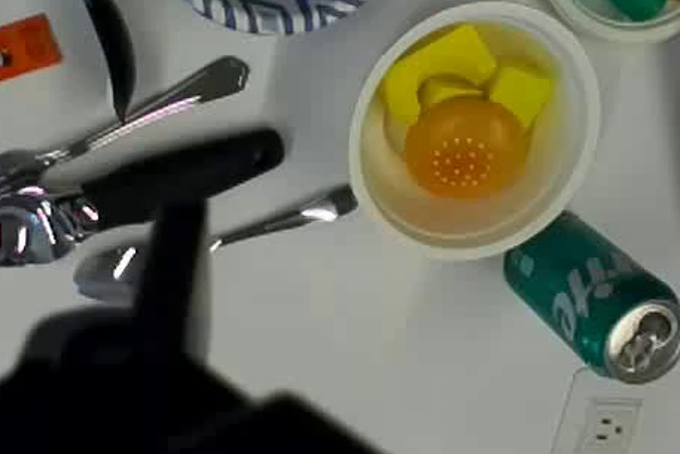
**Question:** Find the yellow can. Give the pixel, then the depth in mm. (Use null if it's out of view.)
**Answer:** null

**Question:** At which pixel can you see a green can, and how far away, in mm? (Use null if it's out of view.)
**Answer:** (600, 302), 629 mm

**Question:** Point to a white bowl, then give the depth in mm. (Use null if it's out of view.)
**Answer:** (584, 116), 640 mm

